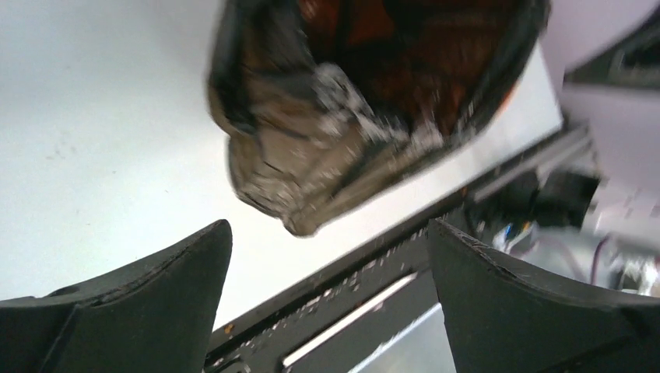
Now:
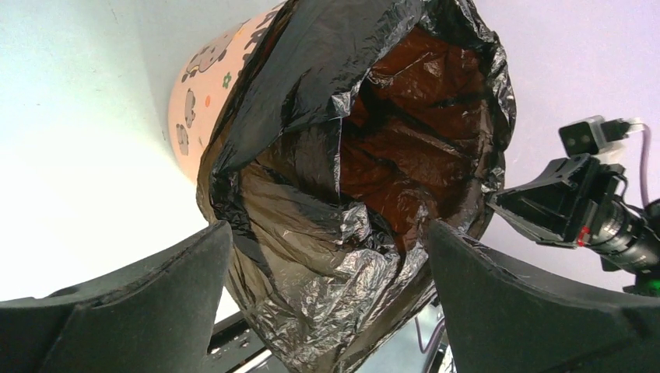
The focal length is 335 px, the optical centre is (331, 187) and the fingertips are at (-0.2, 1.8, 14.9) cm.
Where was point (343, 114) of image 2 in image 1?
out of view
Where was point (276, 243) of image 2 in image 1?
[267, 121]
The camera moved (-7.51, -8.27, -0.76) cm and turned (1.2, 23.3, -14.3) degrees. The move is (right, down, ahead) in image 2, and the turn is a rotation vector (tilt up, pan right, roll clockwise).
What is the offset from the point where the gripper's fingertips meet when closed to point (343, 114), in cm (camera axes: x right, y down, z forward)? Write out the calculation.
Match in image 1: out of view, so can't triangulate
Estimated depth ≈ 17.3 cm
Right of the camera = (x - centre x) · depth / focal length = (343 - 331) · 17.3 / 335 = 0.6 cm
Down from the camera = (y - centre y) · depth / focal length = (114 - 187) · 17.3 / 335 = -3.8 cm
From the fingertips = (right, down, depth) - fingertips = (0.6, -3.8, 17.3) - (-0.2, 1.8, 14.9) = (0.8, -5.6, 2.4) cm
Would closing now pinch that exact spot? no
